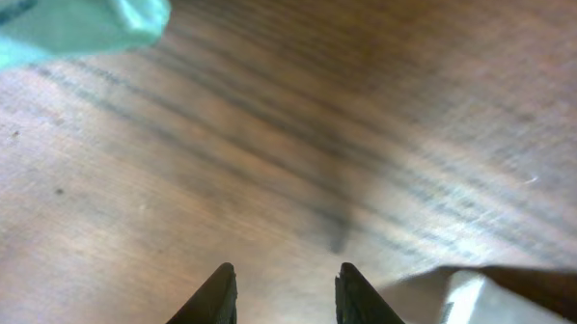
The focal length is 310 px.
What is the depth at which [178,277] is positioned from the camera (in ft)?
0.431

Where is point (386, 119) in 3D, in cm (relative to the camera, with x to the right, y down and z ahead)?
(2.3, -1.0, 7.3)

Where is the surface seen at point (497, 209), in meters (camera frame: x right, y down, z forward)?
(0.053, 0.012, 0.080)

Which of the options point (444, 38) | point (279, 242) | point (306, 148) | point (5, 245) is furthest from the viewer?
point (5, 245)

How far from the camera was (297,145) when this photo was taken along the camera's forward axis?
8.2 centimetres

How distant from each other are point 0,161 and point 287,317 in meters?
0.128

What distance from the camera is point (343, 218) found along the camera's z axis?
92 millimetres

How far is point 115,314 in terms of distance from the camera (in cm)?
16.9

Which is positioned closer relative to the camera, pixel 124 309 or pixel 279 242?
pixel 279 242

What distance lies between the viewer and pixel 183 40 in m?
0.073

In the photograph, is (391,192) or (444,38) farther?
(391,192)

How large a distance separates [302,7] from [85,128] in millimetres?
76

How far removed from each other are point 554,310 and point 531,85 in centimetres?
7.5

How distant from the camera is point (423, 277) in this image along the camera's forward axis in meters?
0.099

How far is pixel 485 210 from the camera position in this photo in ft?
0.264

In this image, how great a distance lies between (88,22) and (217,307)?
0.062m

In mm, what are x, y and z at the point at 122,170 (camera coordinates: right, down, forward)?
(-55, 3, 102)

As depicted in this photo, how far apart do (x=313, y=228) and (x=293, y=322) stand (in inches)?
2.28

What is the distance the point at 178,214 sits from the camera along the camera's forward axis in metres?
0.108

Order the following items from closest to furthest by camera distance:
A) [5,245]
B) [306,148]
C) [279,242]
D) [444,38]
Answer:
[444,38], [306,148], [279,242], [5,245]

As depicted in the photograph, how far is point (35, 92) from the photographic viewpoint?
3.62 inches

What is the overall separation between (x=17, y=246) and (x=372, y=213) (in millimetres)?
171

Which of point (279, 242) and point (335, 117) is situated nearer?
point (335, 117)
